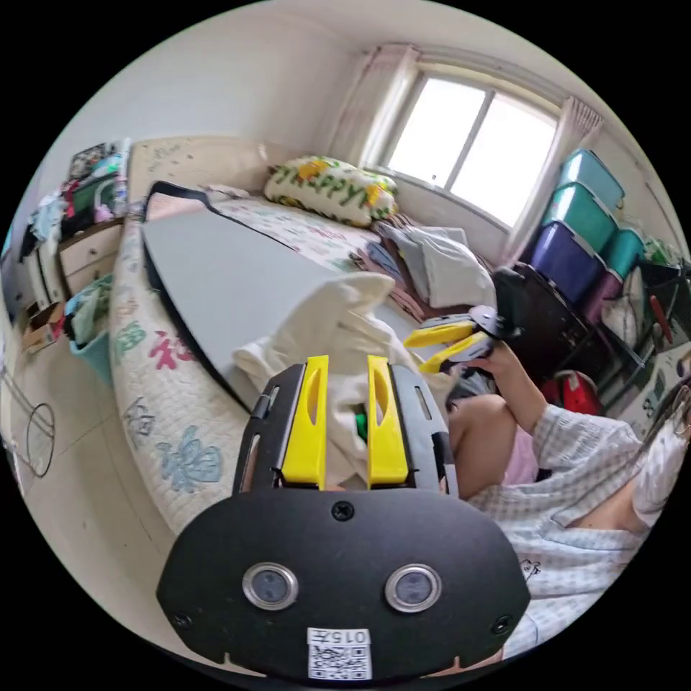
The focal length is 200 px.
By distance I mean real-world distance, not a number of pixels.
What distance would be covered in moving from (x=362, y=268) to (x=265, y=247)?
32.1cm

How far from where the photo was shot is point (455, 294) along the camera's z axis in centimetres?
52.3

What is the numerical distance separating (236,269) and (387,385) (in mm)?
478

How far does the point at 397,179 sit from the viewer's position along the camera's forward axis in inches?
50.77

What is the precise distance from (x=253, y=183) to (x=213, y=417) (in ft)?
6.82

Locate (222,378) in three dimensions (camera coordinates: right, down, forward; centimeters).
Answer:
(-16.7, 3.2, 23.6)

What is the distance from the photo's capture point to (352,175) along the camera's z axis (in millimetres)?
1062

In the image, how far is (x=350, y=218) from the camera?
1.19 m

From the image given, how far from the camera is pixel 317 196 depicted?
3.766 feet

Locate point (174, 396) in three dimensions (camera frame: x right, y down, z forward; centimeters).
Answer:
(-22.5, 5.5, 20.0)

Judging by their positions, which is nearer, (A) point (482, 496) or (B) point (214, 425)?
(B) point (214, 425)

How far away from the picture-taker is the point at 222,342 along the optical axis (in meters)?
0.27

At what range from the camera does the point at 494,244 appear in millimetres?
1144

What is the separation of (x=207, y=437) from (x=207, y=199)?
1.50 meters

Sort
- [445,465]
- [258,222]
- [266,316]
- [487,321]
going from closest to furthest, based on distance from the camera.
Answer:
[445,465], [487,321], [266,316], [258,222]

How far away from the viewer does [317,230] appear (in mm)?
877

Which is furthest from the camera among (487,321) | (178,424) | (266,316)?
(266,316)

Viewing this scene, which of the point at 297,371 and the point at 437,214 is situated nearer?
the point at 297,371

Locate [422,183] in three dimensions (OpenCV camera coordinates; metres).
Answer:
(0.606, -1.409, 1.252)

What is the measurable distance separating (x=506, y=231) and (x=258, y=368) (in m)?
1.77

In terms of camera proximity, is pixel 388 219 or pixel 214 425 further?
pixel 388 219

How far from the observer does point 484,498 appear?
32.5 centimetres

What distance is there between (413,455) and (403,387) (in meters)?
0.04
